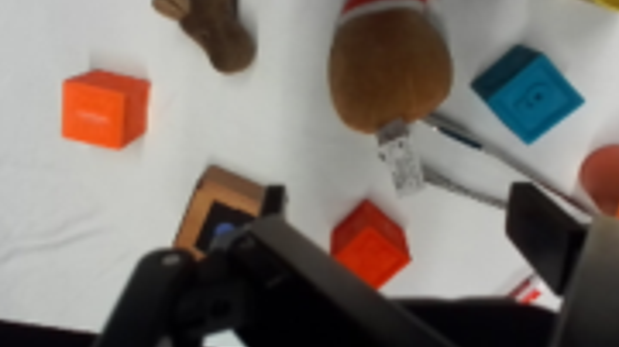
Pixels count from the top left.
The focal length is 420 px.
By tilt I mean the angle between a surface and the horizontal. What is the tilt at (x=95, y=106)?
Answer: approx. 2°
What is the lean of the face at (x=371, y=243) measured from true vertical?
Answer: approx. 89°
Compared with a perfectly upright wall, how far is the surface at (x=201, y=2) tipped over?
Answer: approx. 88°
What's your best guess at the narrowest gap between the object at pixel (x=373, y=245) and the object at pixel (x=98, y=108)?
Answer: approx. 21.1 centimeters
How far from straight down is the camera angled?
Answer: approx. 23°
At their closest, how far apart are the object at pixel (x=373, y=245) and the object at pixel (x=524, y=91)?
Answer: approx. 13.9 centimeters
